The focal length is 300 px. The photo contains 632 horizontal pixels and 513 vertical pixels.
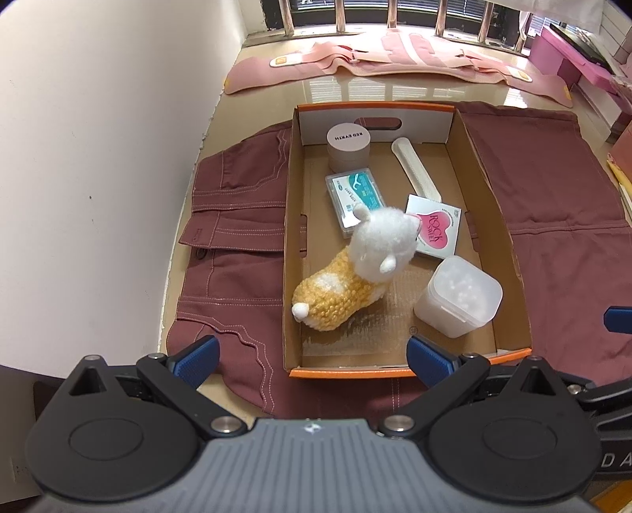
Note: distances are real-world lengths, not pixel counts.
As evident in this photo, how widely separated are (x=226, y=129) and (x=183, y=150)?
103 mm

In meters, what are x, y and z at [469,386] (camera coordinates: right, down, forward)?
(0.046, 0.035, 0.073)

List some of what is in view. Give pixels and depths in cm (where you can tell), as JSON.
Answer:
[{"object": "orange-rimmed cardboard box", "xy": [404, 371]}, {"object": "pink heart", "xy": [435, 231], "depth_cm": 31.1}, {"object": "teal floss-pick case", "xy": [356, 197]}, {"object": "white wall", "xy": [99, 158], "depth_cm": 22.1}, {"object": "round beige jar", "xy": [348, 144], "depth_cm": 33.8}, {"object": "plush alpaca", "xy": [356, 272], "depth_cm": 25.2}]

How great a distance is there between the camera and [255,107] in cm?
47.8

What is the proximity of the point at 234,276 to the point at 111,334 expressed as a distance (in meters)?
0.152

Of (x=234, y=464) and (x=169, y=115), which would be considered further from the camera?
(x=169, y=115)

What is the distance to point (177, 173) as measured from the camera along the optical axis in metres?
0.383

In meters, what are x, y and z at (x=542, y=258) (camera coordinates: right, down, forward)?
(0.305, -0.010, 0.306)

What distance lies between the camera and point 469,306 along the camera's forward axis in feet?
0.723

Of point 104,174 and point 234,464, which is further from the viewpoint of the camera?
point 104,174

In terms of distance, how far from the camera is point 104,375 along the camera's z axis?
0.233ft

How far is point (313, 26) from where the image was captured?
60.9 centimetres

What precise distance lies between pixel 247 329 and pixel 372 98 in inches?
16.93

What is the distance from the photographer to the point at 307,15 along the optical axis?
1.940 ft

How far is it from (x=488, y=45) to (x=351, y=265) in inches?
31.51

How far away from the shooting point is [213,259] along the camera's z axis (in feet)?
1.128

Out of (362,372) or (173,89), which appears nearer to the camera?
(362,372)

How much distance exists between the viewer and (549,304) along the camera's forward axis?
28.3cm
